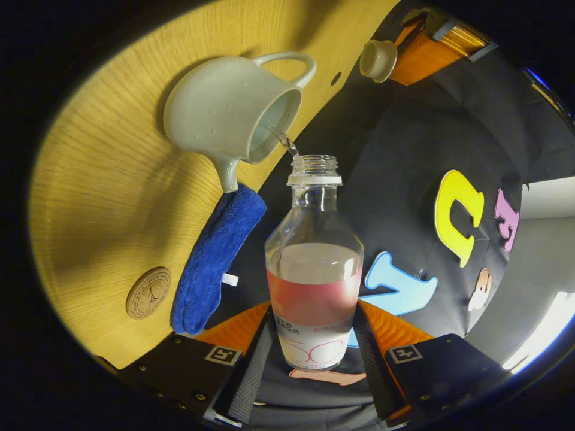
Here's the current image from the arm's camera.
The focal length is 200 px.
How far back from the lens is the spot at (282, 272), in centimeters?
9.1 centimeters

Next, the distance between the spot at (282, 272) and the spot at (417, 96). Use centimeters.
72.8 centimeters

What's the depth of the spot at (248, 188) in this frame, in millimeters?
290 millimeters

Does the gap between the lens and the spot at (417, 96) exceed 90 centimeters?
no

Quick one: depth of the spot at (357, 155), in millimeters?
487 millimeters

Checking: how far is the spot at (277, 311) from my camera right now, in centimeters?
10.5 centimeters

